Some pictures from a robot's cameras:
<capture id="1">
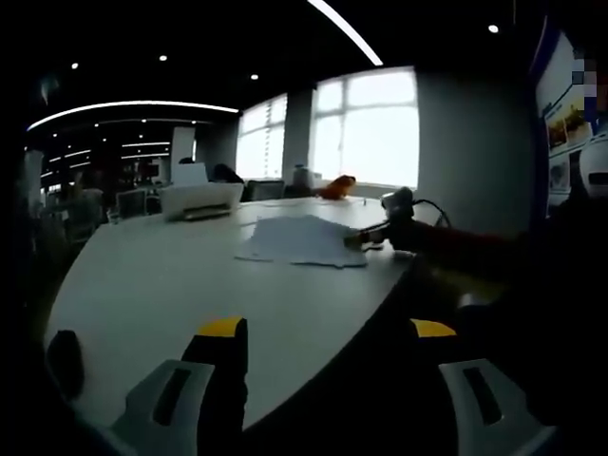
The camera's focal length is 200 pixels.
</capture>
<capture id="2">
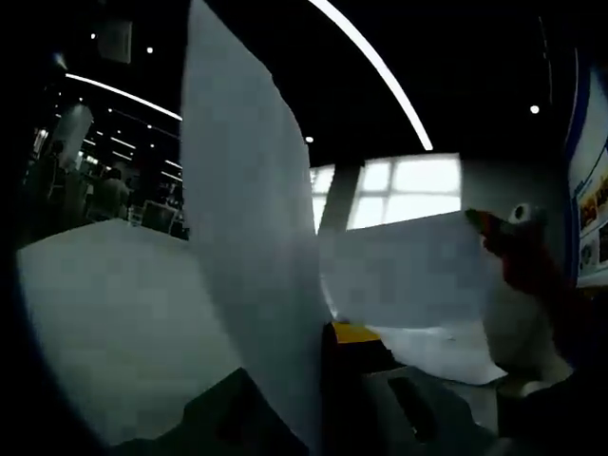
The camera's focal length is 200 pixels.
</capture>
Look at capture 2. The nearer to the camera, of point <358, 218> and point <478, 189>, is point <478, 189>.
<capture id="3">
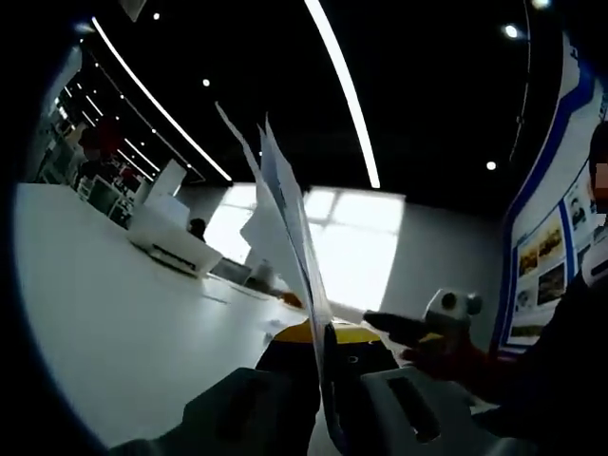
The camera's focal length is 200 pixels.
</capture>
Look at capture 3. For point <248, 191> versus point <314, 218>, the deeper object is point <248, 191>.
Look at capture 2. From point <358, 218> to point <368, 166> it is 0.96 m.
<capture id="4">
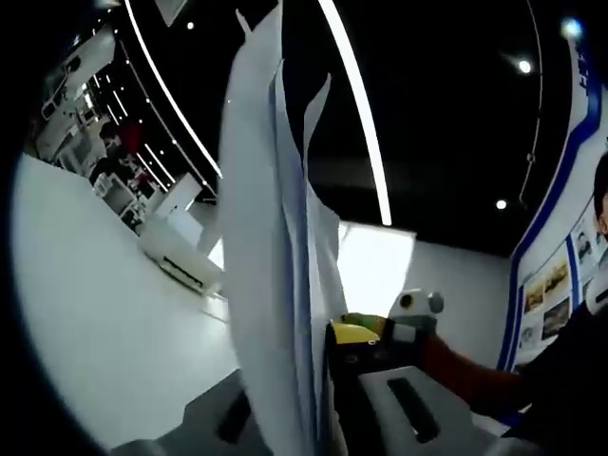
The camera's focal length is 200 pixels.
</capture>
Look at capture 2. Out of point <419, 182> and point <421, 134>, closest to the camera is point <421, 134>.
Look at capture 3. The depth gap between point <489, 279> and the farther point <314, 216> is 1.46 m.
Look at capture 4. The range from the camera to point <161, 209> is 3.96 m.
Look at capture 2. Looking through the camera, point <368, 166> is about 3.28 m away.
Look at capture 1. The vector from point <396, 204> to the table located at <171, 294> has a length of 0.48 m.
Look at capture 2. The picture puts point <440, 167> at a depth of 2.37 m.
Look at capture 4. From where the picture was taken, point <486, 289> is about 1.84 m away.
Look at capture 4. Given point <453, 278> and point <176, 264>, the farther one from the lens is point <453, 278>.
